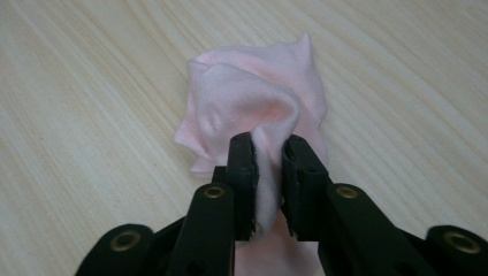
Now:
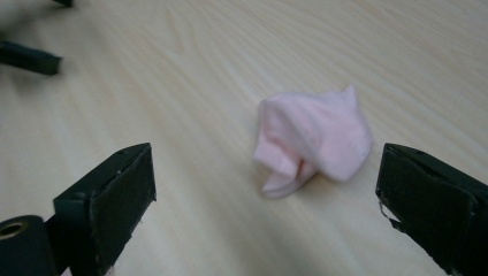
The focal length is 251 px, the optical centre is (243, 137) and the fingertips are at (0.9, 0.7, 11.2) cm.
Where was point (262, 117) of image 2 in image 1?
[190, 83]
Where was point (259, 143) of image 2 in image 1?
[185, 115]
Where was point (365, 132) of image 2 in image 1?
[316, 99]
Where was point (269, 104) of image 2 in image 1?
[195, 64]
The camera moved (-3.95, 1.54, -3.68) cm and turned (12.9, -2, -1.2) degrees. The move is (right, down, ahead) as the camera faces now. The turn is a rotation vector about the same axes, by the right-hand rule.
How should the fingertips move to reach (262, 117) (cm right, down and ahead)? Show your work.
In image 1: (190, 83)
Lens distortion: small
With the camera's turn undone = (190, 83) rotated by (-12.9, 2, 1.2) degrees = (201, 140)
Parallax in x = 201 - 262 = -61 px
Pixels from centre = 201 - 243 = -42 px
Depth = (focal length * move right - pixels from centre * move ahead) / parallax = (251 * (-3.95) - (-42) * (-3.68)) / (-61) = (-991.45 - 154.56) / (-61) = -1146.01 / (-61) = 18.8 cm
Right of the camera = (x - centre x) * depth / focal length = (262 - 243) * 18.8 / 251 = 1.4 cm
Down from the camera = (y - centre y) * depth / focal length = (117 - 137) * 18.8 / 251 = -1.5 cm
Offset = (right, down, depth) - fingertips = (1.4, -1.5, 18.8) - (0.9, 0.7, 11.2) = (0.5, -2.2, 7.6) cm
Between the fingers? no
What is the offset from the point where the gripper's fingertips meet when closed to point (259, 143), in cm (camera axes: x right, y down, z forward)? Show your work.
In image 1: (185, 115)
Lens distortion: small
With the camera's turn undone = (185, 115) rotated by (-12.9, 2, 1.2) degrees = (194, 171)
Parallax in x = 194 - 259 = -65 px
Pixels from centre = 194 - 243 = -49 px
Depth = (focal length * move right - pixels from centre * move ahead) / parallax = (251 * (-3.95) - (-49) * (-3.68)) / (-65) = (-991.45 - 180.32) / (-65) = -1171.77 / (-65) = 18.0 cm
Right of the camera = (x - centre x) * depth / focal length = (259 - 243) * 18.0 / 251 = 1.1 cm
Down from the camera = (y - centre y) * depth / focal length = (143 - 137) * 18.0 / 251 = 0.4 cm
Offset = (right, down, depth) - fingertips = (1.1, 0.4, 18.0) - (0.9, 0.7, 11.2) = (0.2, -0.3, 6.8) cm
Between the fingers? no
